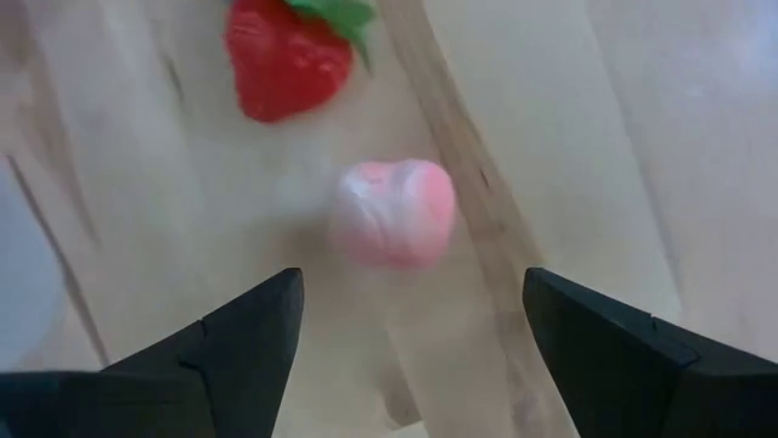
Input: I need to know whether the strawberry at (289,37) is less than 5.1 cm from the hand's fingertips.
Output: No
